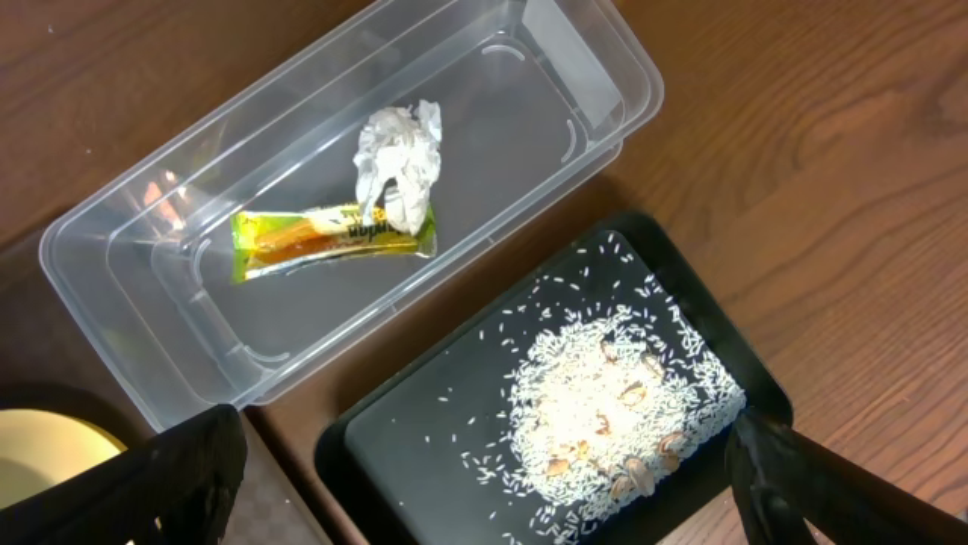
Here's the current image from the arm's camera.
lens-to-wrapper distance	32.4 cm.
left or right from the gripper to the wrapper	Left.
